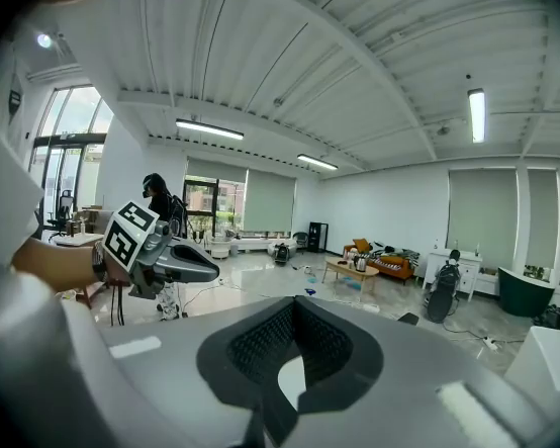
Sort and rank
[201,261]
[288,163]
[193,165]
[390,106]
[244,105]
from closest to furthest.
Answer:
[201,261] → [390,106] → [244,105] → [193,165] → [288,163]

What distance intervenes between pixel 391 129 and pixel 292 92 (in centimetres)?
184.3

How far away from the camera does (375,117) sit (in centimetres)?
187.0

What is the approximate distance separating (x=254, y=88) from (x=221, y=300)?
9.775 feet

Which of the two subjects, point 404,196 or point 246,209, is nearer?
point 404,196

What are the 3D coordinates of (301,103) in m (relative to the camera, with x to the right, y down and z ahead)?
(0.290, -1.824, 1.942)

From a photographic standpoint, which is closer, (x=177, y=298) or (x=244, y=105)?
(x=177, y=298)

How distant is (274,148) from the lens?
3788 millimetres

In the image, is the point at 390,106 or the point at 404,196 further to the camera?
the point at 404,196

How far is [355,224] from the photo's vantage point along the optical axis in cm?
425.8

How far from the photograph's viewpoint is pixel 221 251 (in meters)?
3.883

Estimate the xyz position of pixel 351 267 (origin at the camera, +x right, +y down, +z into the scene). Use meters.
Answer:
(1.142, 0.710, 2.253)

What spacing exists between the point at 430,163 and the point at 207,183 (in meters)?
5.831

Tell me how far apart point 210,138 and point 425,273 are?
6.004 meters

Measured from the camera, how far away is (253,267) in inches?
135.40

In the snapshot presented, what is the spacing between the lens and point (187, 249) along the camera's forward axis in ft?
0.883

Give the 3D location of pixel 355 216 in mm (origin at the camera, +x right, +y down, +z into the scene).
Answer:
(2268, -217, 4267)

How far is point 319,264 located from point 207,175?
4.003 meters

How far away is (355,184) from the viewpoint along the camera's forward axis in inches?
168.99

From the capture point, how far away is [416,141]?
2067 mm

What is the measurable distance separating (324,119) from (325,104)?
0.401m

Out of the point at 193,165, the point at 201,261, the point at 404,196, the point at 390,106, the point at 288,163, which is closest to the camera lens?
the point at 201,261

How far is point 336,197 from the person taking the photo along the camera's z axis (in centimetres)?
492.5
